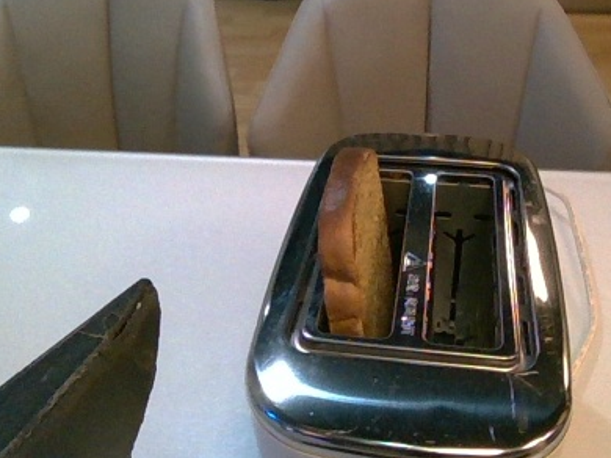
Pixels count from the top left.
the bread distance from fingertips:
20.7 cm
